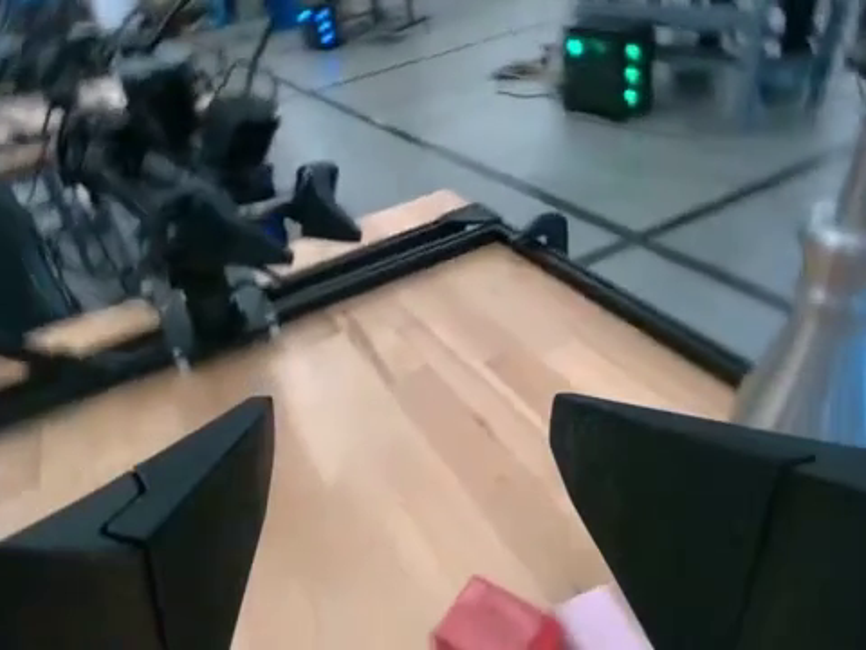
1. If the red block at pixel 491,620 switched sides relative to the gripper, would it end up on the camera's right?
No
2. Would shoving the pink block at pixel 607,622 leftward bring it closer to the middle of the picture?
Yes
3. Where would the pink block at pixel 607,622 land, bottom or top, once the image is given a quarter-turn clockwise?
Bottom
